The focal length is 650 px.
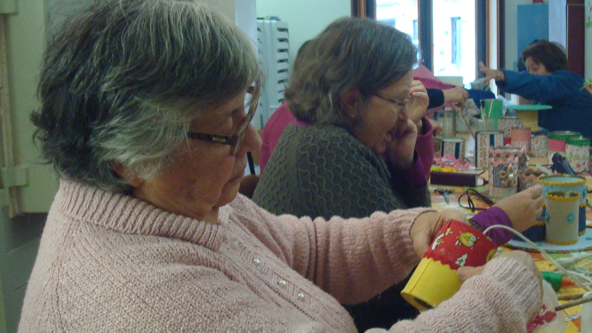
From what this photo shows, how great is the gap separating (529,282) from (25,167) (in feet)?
4.84

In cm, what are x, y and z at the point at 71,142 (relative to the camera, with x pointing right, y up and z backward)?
(-27, 3, -78)

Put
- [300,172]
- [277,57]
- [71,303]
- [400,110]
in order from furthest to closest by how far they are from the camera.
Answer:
[277,57]
[400,110]
[300,172]
[71,303]

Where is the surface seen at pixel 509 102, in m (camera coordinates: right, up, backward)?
(2.10, 0.63, -6.36)

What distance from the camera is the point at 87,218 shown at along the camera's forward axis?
2.57ft

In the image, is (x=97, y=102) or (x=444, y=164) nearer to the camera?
(x=97, y=102)

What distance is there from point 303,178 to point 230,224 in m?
0.47

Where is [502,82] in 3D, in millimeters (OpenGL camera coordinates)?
(1324, 541, -4157)

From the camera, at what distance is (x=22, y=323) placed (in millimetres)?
802

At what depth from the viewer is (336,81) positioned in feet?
5.47

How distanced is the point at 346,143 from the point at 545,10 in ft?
20.9

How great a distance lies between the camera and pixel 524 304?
2.77ft

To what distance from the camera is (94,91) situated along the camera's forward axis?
749 millimetres

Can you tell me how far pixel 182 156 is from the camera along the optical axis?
798 mm

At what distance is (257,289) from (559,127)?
3.44m

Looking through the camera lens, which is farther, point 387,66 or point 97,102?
point 387,66

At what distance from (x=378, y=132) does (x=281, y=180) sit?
0.34 metres

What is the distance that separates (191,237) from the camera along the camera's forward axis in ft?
2.67

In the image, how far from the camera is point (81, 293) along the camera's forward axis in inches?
28.3

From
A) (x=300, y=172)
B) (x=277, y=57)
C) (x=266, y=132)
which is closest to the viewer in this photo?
(x=300, y=172)

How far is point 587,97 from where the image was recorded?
388 cm

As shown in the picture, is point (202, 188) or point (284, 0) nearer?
point (202, 188)

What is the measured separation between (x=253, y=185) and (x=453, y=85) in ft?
9.34
